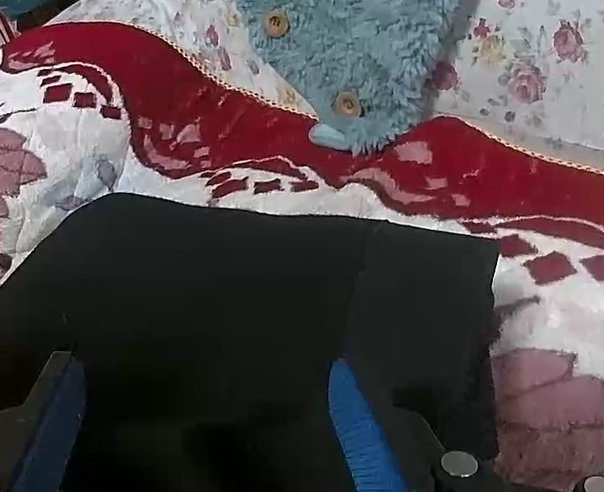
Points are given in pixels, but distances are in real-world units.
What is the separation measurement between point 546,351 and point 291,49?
0.374m

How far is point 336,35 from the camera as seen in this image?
431 mm

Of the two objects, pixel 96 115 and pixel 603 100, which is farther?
pixel 96 115

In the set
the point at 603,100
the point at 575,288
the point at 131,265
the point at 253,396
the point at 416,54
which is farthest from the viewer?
the point at 416,54

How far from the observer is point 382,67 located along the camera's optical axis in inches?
16.01

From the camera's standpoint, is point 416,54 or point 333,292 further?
point 416,54

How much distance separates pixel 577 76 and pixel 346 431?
0.351 m

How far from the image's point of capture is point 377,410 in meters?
0.096

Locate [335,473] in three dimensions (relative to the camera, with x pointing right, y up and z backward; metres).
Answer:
(0.014, -0.075, -0.156)

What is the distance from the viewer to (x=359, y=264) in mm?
194

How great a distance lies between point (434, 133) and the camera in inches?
15.43

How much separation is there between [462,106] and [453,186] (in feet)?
0.317

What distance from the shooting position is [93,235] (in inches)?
9.33

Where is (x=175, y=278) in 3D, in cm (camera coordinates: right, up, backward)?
(-5.3, -1.4, -21.0)

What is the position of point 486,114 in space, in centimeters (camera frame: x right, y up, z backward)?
(15.8, 10.6, -39.3)

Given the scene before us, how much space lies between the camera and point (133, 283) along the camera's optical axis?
212 mm

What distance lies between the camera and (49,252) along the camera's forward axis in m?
0.237

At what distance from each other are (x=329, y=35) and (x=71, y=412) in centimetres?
41.7

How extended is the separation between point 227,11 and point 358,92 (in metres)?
0.194

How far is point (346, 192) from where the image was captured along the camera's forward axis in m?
0.324

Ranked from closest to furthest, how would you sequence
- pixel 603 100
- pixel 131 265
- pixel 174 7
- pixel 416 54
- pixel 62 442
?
pixel 62 442, pixel 131 265, pixel 603 100, pixel 416 54, pixel 174 7

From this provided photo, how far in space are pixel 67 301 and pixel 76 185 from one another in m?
0.266

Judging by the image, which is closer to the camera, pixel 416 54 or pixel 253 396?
pixel 253 396
